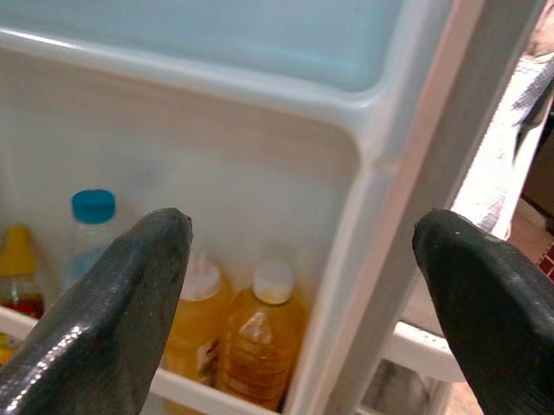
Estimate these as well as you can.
- estimated 3D distance, the point at column 332, row 328 to the point at column 231, row 94 (mm): 140
- the point at column 499, row 254 camera distance (mm): 70
- foreground pick, the point at column 231, row 94 vs the point at column 431, row 290: point at column 431, row 290
- the point at column 332, row 328 distance from viewpoint (mm): 202
- measured depth of the point at column 379, row 330 (mm): 199
- the point at column 382, row 316-the point at column 156, row 297 closer to camera: point at column 156, row 297
- 3D dist the point at column 431, row 290 to the point at column 499, row 254 (mm): 24
